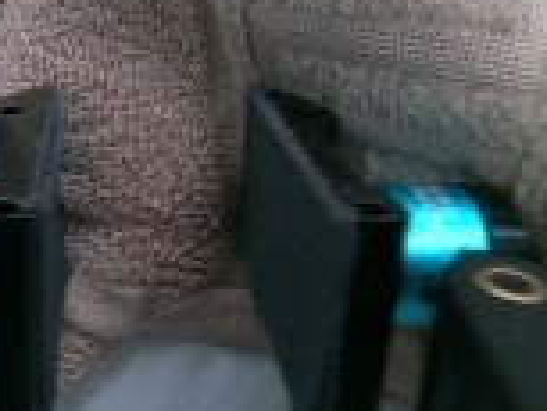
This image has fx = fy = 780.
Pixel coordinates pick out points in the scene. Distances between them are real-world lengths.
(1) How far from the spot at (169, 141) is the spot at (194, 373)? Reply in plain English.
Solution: Straight-line distance, the spot at (194, 373) to the spot at (169, 141): 1.4 inches.
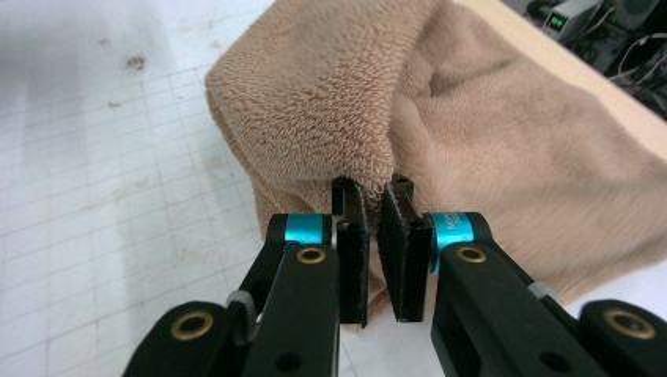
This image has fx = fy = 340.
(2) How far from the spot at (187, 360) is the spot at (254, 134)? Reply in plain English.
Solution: Straight-line distance, the spot at (254, 134) to the spot at (187, 360): 4.0 inches.
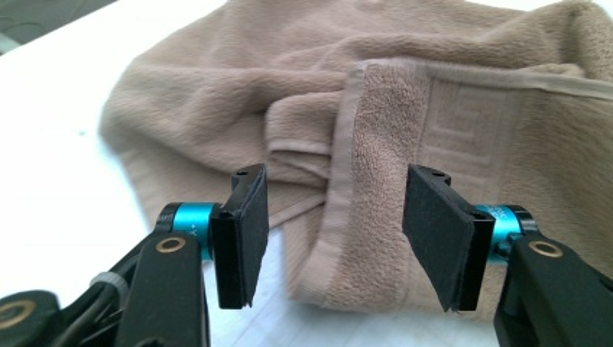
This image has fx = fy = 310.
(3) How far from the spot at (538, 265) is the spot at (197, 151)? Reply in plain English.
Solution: Straight-line distance, the spot at (197, 151) to the spot at (538, 265): 7.7 inches.
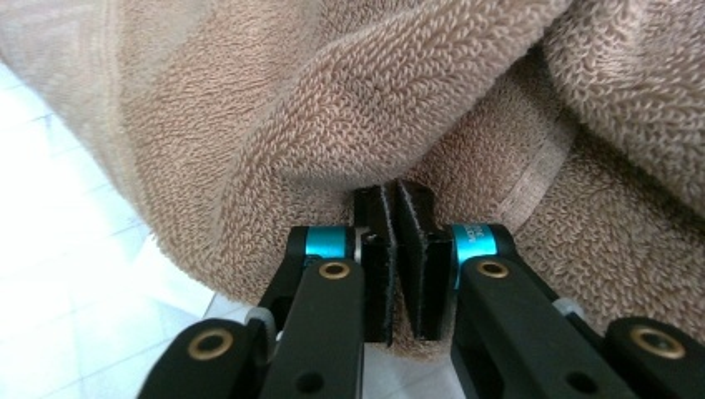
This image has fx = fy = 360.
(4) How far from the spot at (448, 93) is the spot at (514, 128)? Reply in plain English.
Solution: Straight-line distance, the spot at (514, 128) to the spot at (448, 93): 1.0 inches.
